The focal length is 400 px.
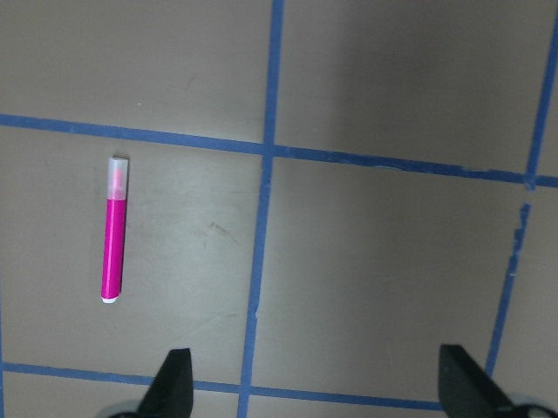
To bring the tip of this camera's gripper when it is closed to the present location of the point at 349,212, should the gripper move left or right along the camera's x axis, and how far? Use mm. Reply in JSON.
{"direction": "right", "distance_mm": 50}

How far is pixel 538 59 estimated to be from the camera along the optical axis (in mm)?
350

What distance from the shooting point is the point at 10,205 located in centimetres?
36.6

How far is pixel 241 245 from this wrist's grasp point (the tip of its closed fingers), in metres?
0.226

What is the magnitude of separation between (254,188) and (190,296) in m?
0.122

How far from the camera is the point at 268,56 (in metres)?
0.345

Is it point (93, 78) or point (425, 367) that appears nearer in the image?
point (93, 78)

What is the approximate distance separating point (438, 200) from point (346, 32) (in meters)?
0.171

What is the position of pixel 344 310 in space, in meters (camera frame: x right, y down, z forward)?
(0.062, 0.098, 0.395)

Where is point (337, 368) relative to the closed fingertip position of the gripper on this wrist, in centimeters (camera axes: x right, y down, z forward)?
(4.5, 10.2, 24.8)

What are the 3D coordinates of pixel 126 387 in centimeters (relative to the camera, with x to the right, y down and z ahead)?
(-15.5, 17.8, 40.6)

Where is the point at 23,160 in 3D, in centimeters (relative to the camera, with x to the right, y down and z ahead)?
(-22.9, -4.5, 35.8)

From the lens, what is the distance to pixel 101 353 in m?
0.398

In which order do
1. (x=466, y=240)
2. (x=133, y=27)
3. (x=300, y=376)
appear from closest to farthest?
(x=133, y=27) → (x=466, y=240) → (x=300, y=376)

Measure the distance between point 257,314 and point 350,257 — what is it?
10.6 cm

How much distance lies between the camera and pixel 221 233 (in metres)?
0.376

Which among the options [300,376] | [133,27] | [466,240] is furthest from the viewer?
[300,376]

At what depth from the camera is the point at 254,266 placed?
383 millimetres

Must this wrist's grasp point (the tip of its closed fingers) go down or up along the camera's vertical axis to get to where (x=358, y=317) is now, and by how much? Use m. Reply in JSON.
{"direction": "down", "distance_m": 0.048}

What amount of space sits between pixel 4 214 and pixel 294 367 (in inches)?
12.18

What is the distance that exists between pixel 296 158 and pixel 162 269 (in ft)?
0.536

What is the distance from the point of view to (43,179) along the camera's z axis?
0.362 m

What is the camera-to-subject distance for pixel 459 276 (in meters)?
0.391

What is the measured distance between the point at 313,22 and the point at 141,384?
379 mm

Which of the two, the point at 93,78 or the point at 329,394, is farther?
the point at 329,394

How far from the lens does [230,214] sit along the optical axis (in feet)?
1.222

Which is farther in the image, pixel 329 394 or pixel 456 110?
pixel 329 394
